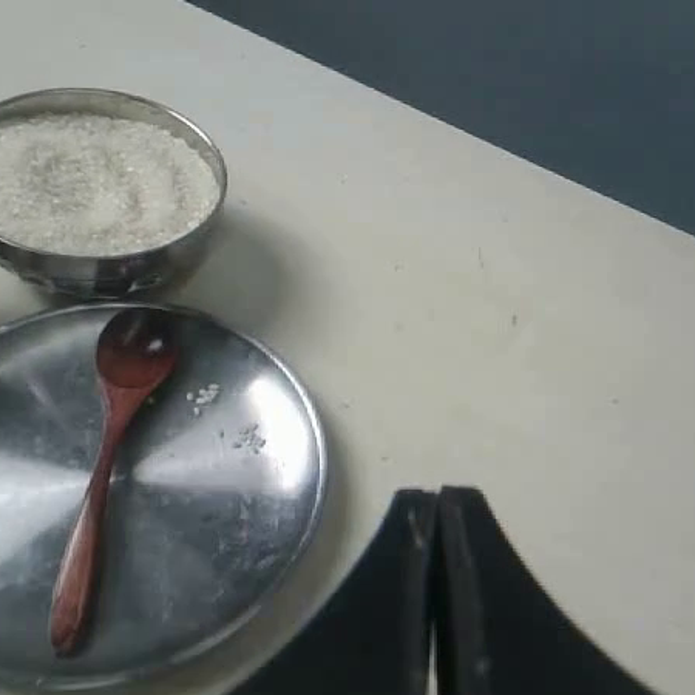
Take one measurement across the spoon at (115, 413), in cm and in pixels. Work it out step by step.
Physical span ≈ 16.0 cm
Endpoints: (51, 609), (150, 308)
Apparent span = √((150 - 51)² + (609 - 308)²) = 317 px
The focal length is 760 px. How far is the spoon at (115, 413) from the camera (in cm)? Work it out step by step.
Depth = focal length × physical span / apparent span = 760 × 16.0 / 317 = 38.4 cm
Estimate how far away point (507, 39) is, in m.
0.759
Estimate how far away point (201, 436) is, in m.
0.399
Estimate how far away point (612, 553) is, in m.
0.425
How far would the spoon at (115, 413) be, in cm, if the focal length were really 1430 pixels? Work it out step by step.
Depth = focal length × physical span / apparent span = 1430 × 16.0 / 317 = 72.2 cm
